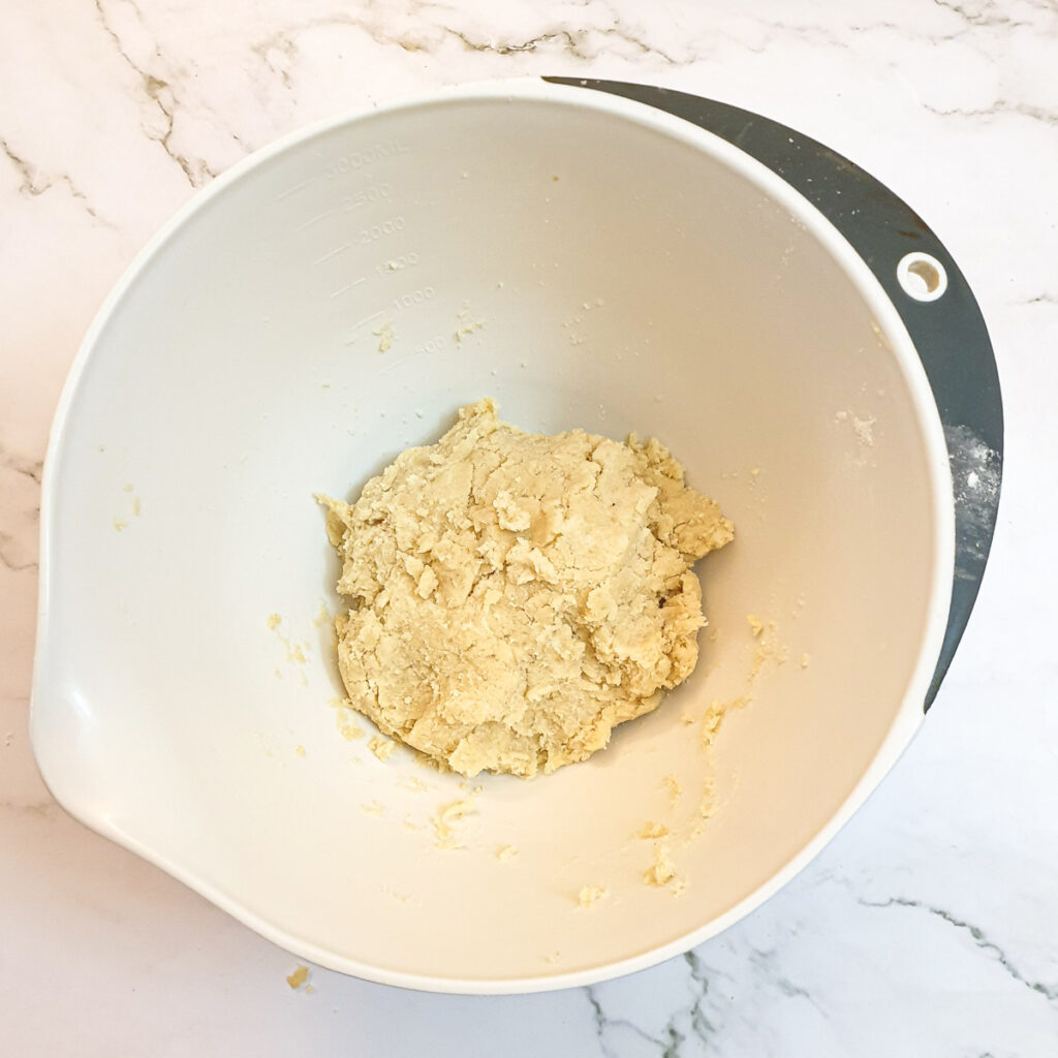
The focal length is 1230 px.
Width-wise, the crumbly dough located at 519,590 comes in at 126 mm.
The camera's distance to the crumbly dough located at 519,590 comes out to 378 mm.
